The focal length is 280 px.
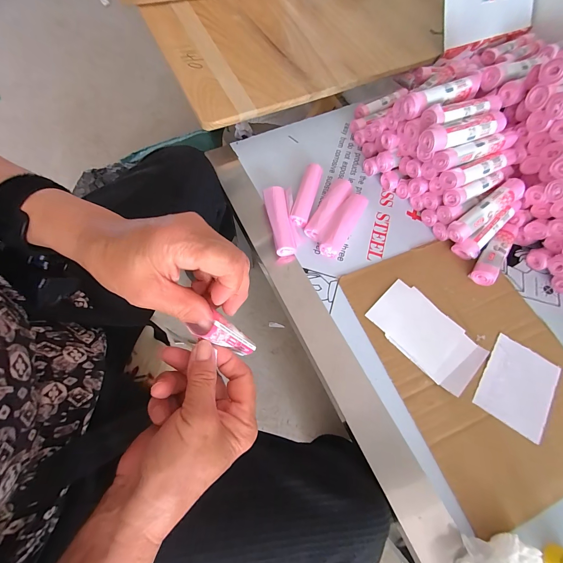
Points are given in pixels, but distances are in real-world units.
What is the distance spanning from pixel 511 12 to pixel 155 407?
93.2cm

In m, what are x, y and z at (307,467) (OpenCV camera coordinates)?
(0.029, 0.205, 0.314)

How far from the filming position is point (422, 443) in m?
0.334

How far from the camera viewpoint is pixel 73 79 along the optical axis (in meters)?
1.434

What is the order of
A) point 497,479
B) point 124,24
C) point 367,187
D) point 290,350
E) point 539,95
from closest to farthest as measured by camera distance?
1. point 497,479
2. point 539,95
3. point 367,187
4. point 290,350
5. point 124,24

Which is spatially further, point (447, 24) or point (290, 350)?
point (290, 350)

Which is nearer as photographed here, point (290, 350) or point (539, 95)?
point (539, 95)

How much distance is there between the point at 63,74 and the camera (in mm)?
1458

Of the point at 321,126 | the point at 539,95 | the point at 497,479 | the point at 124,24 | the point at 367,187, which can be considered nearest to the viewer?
the point at 497,479

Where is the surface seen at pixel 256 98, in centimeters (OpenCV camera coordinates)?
(-4.5, -32.7, 49.8)

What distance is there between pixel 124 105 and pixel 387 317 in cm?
156.8

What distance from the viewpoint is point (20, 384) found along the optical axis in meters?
0.183

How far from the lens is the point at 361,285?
0.411m

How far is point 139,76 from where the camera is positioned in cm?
134.6

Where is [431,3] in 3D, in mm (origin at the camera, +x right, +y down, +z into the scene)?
(341, -631, 630)

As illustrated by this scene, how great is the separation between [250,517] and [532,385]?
1.215 ft

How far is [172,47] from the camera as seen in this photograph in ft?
1.832

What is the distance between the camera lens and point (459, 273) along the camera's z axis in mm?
419

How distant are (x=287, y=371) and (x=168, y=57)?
2.567 feet

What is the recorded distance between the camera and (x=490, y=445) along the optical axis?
13.07 inches

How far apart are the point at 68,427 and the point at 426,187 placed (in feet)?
1.714

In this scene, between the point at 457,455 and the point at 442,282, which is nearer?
the point at 457,455

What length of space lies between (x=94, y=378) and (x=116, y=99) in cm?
157.5
